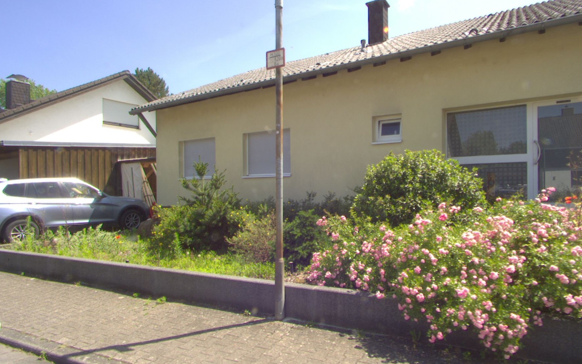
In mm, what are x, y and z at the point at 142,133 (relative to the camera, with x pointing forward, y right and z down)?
(18677, -7842, -2482)

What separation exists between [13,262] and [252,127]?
5941 mm

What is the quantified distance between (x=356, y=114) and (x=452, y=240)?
16.8 ft

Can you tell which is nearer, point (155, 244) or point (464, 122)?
point (464, 122)

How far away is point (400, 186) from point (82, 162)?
12.6m

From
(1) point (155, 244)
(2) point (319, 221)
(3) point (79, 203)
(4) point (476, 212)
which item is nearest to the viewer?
(4) point (476, 212)

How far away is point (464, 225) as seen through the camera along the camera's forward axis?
4.14 metres

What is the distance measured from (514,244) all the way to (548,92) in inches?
169

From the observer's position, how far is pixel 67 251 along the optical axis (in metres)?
6.47

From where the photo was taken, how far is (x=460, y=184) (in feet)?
14.7

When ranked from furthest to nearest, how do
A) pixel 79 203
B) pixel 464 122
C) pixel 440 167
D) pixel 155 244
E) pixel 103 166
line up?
pixel 103 166 > pixel 79 203 > pixel 155 244 > pixel 464 122 > pixel 440 167

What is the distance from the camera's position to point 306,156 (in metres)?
8.82

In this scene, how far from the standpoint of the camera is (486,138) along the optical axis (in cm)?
690

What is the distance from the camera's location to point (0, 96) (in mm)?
57651

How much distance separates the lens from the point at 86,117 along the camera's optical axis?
16.5 metres

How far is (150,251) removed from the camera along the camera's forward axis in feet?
24.1

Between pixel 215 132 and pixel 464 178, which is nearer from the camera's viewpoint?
pixel 464 178

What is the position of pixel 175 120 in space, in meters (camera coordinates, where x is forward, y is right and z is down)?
(11.68, -3.81, -1.96)

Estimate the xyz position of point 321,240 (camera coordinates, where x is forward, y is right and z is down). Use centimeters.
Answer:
(535, 48, 87)

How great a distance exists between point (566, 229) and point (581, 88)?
4.03m

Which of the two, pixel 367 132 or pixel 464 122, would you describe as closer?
pixel 464 122

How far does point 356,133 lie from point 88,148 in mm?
10511

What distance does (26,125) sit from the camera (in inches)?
574
